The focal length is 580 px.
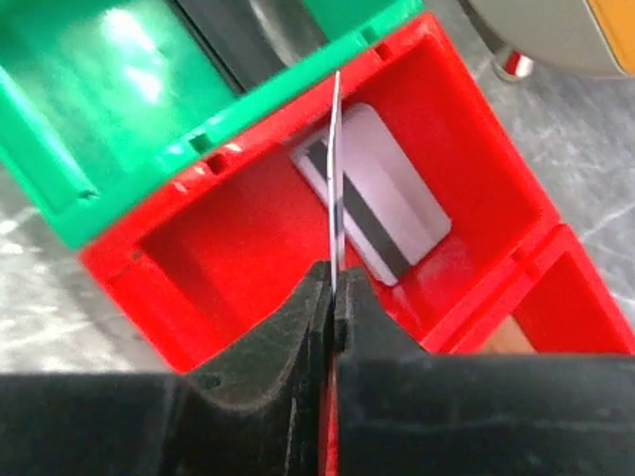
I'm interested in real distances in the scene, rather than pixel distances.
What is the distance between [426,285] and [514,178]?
78mm

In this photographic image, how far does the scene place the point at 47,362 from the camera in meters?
0.260

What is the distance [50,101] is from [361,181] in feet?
0.512

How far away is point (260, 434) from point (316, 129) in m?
0.266

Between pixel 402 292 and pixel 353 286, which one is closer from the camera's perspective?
pixel 353 286

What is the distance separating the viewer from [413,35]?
24.7 cm

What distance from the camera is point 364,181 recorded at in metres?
0.313

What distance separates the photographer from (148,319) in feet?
0.781

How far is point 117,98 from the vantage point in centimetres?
27.8

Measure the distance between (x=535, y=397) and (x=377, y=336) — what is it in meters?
0.061

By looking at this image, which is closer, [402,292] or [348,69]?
[348,69]

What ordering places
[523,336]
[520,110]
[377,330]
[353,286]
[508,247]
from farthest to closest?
[520,110] > [523,336] > [508,247] > [353,286] > [377,330]

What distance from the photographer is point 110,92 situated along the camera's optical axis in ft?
0.908

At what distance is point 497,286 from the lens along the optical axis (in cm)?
25.5

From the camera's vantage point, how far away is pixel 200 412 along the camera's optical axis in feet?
0.122

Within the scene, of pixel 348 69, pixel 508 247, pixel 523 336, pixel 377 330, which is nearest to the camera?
pixel 377 330

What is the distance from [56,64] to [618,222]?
1.190 ft

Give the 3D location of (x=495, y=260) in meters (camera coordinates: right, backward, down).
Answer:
(0.082, -0.260, 0.010)

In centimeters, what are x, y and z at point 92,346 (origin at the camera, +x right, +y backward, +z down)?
(-10.0, -26.7, 4.8)

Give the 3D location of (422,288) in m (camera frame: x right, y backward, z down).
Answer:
(0.057, -0.310, 0.027)

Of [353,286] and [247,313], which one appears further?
[247,313]

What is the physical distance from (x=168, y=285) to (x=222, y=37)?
5.29 inches

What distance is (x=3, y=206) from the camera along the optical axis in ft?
0.847
